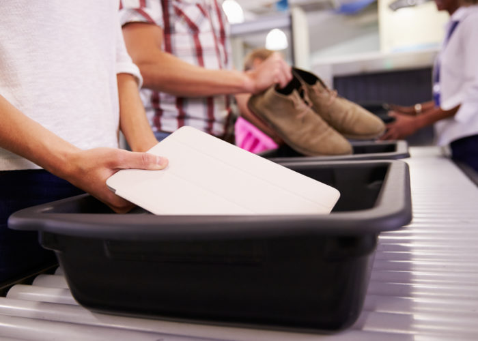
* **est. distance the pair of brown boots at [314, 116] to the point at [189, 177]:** 20.7 in
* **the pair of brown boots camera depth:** 47.2 in
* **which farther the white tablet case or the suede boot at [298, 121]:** The suede boot
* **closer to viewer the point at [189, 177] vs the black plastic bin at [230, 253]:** The black plastic bin at [230, 253]
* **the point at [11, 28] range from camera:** 32.4 in
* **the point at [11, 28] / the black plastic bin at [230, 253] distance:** 18.8 in
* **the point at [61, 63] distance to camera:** 34.1 in
